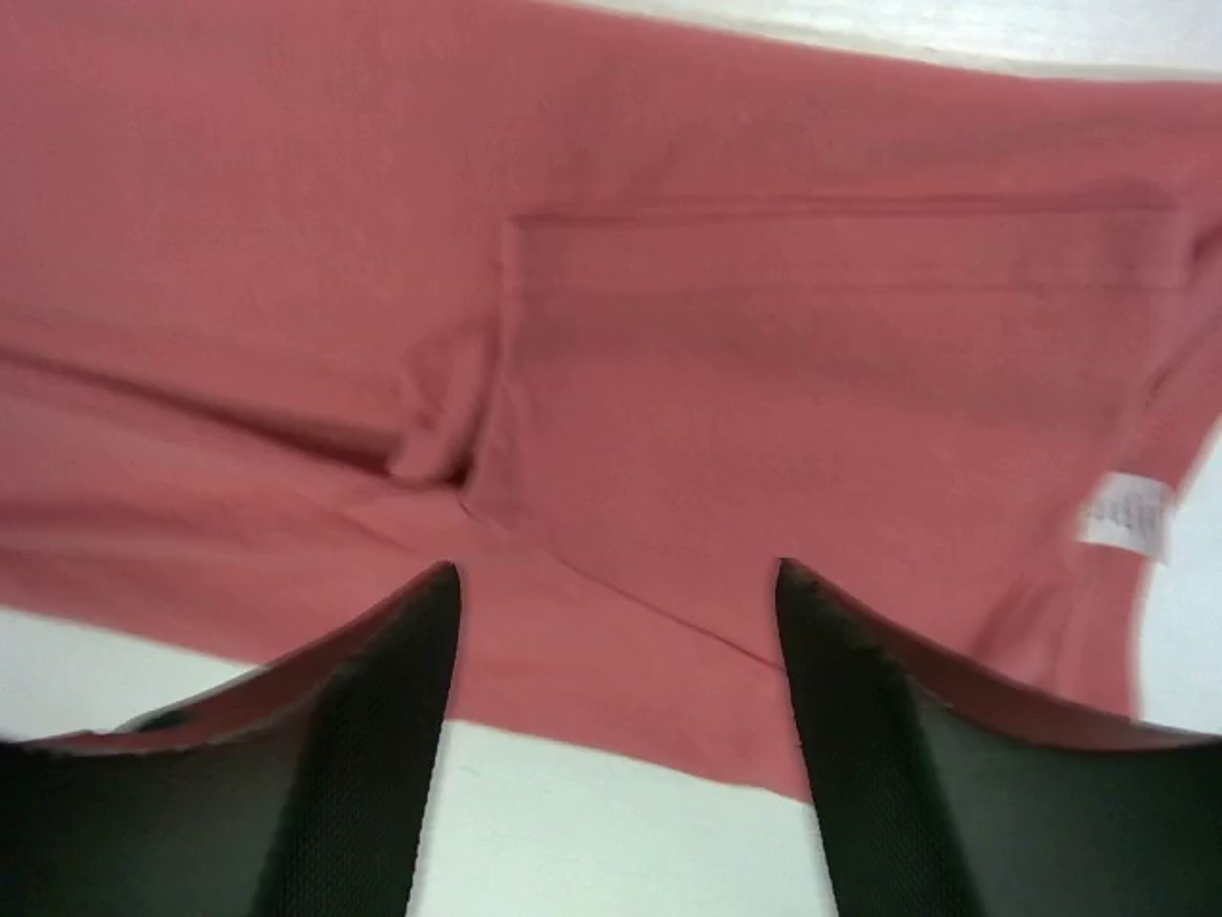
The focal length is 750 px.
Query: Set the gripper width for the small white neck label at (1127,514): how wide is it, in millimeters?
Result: Probably around 26 millimeters.
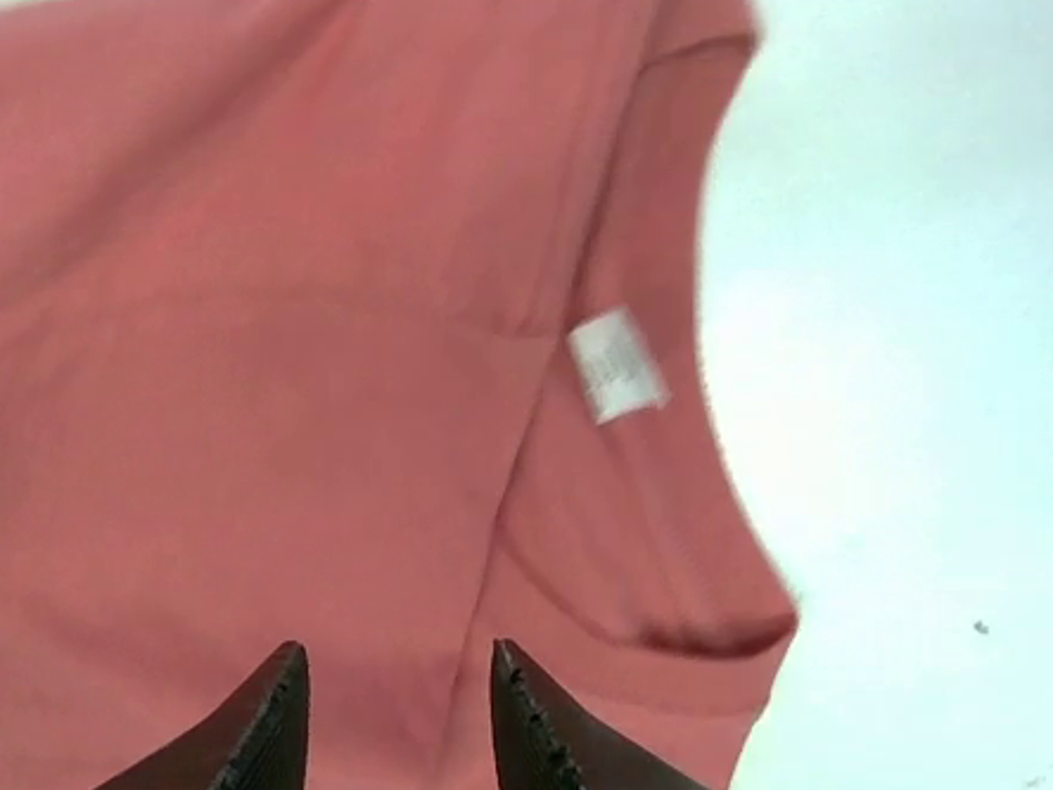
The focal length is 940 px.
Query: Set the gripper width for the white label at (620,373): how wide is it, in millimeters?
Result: Probably around 18 millimeters.
